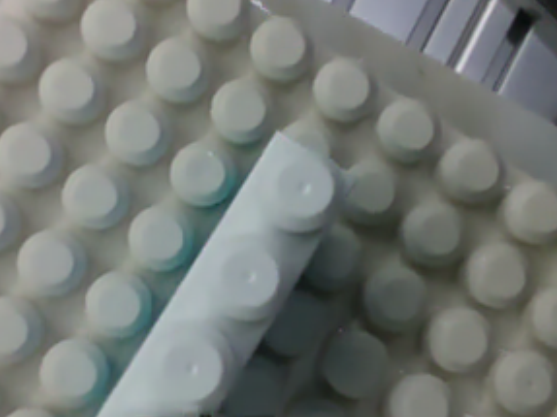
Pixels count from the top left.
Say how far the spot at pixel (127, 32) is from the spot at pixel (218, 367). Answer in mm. ~152 millimetres.
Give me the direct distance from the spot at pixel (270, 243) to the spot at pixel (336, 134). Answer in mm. ~110 millimetres.
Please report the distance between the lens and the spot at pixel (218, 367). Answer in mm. ~268 millimetres.
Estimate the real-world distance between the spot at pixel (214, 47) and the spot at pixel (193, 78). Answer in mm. ~18 millimetres.
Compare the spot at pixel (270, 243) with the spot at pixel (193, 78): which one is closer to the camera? The spot at pixel (270, 243).
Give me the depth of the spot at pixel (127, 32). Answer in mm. ~351 millimetres.
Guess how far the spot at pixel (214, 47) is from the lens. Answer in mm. ~362 millimetres.
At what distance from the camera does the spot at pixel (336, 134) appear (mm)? ~370 millimetres.
